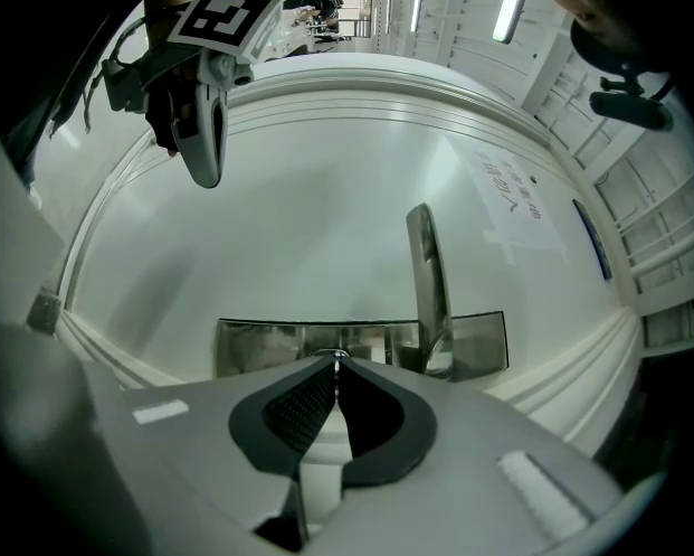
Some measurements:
The camera sees the spot at (351, 211) at a depth of 20.8 cm.
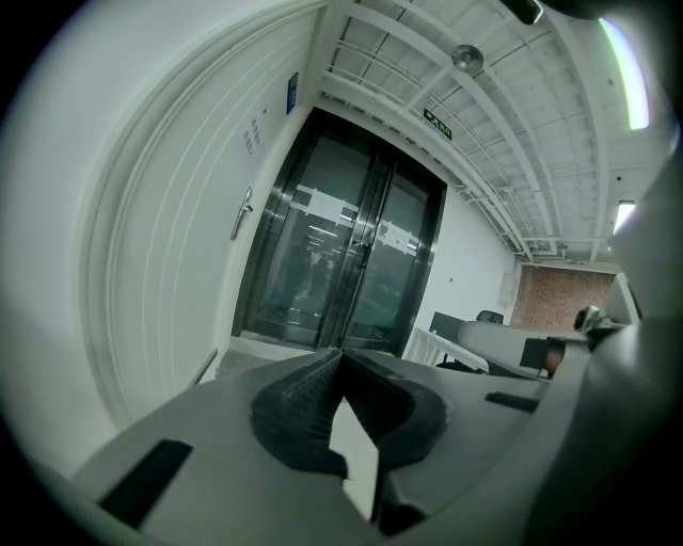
The camera sees the spot at (212, 210) at a depth of 55.0 cm.
